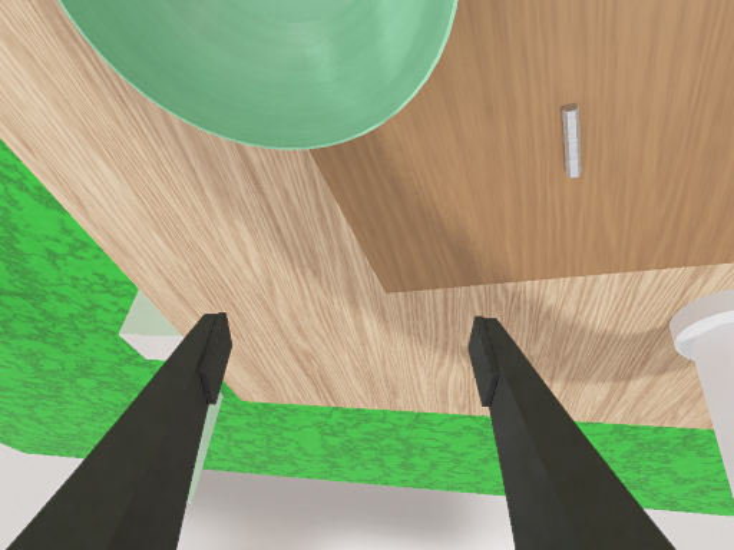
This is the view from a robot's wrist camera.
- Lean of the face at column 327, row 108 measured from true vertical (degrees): 22
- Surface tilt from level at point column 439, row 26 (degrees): 79
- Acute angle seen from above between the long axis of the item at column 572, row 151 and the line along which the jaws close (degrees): 68
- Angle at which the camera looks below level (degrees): 35
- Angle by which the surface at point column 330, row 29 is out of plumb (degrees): 47
